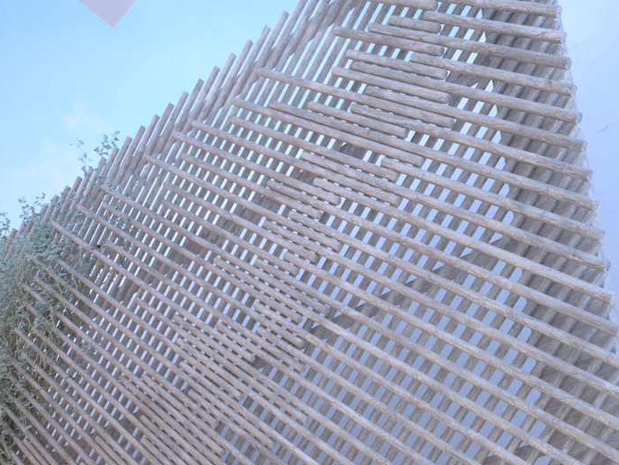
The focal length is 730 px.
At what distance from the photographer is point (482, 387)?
2.45m

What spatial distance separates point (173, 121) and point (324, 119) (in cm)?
121

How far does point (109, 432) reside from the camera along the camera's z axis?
12.1 ft

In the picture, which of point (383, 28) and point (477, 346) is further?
point (383, 28)

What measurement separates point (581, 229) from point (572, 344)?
1.24 ft

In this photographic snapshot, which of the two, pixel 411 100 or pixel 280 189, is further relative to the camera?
pixel 280 189

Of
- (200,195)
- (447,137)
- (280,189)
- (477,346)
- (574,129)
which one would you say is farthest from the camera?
(200,195)

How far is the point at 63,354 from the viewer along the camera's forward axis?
4.10 meters

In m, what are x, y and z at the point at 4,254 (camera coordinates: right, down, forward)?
(-1.87, 0.13, 4.88)

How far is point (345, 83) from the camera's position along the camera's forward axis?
371 centimetres

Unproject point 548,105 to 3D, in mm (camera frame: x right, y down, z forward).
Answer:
(797, -382, 2871)

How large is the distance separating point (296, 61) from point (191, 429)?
178 cm

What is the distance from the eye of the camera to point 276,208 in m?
3.63

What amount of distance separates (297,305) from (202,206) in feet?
3.08

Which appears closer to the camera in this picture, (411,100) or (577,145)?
(577,145)

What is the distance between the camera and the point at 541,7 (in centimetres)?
310

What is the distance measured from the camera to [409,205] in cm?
313

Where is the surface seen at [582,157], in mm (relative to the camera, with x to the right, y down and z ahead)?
(900, -222, 2756)

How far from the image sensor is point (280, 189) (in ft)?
11.7

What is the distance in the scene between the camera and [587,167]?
286cm

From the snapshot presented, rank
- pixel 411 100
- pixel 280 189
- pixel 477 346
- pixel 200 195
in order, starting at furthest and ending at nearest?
pixel 200 195 > pixel 280 189 > pixel 411 100 > pixel 477 346

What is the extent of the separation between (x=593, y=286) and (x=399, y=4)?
1.65m

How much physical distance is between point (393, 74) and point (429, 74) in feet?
0.57
